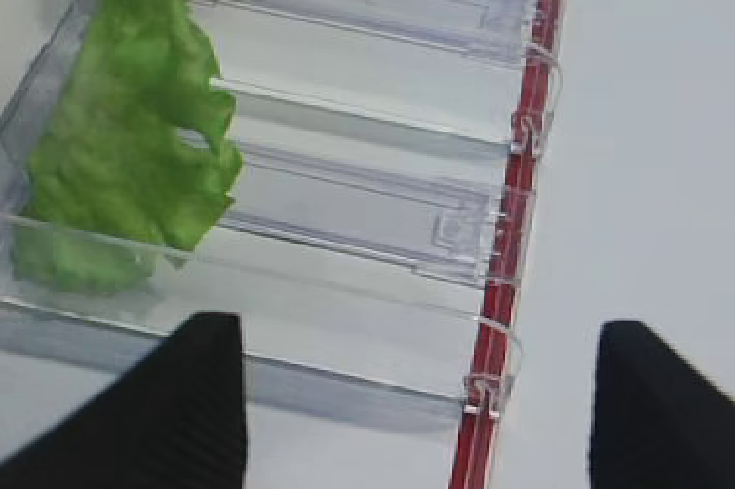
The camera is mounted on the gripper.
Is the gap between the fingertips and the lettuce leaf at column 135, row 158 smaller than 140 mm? no
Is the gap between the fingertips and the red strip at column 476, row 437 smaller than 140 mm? no
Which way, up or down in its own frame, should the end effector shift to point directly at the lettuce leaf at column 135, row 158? down
